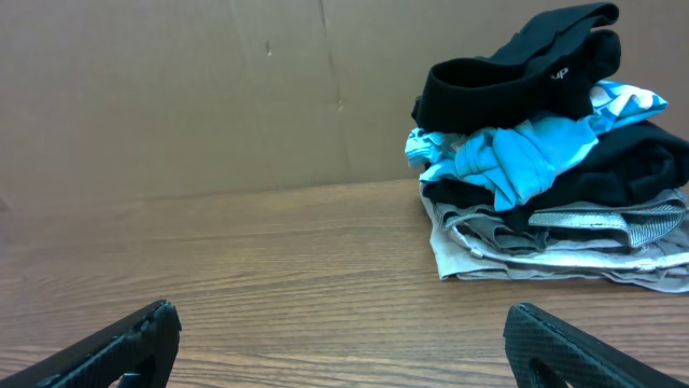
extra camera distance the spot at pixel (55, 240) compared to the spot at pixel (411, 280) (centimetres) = 23.7
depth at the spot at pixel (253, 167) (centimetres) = 67.6
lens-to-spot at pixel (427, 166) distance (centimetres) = 44.1
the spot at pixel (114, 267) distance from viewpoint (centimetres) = 51.0
